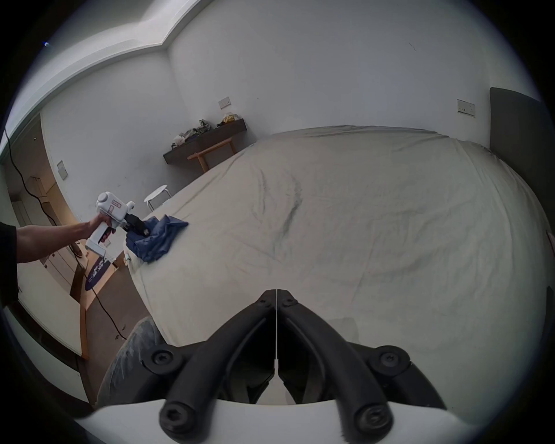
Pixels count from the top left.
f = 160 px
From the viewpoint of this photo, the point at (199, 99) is 149.9cm away.
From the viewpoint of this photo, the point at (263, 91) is 117.1cm away.
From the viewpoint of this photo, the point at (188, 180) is 197.7cm away.
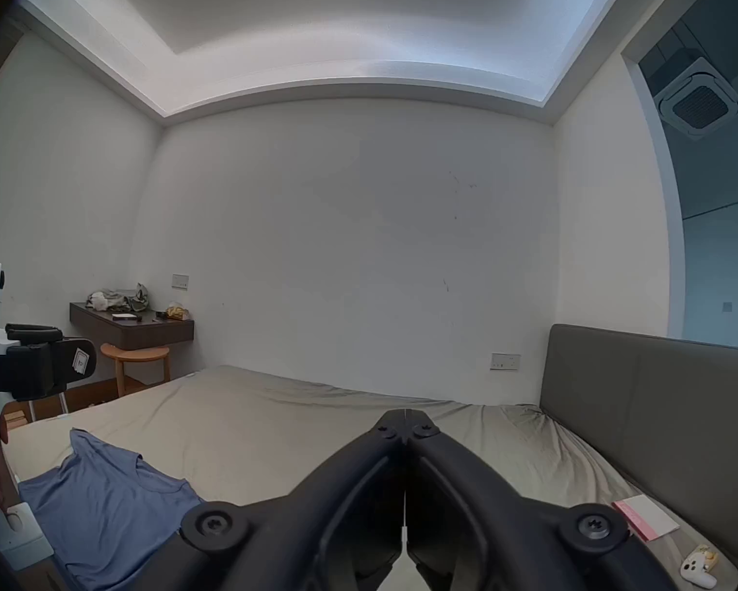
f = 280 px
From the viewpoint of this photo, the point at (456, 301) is 143.4cm away.
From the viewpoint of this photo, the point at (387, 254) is 150.2cm away.
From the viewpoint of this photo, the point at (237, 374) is 147.4cm away.
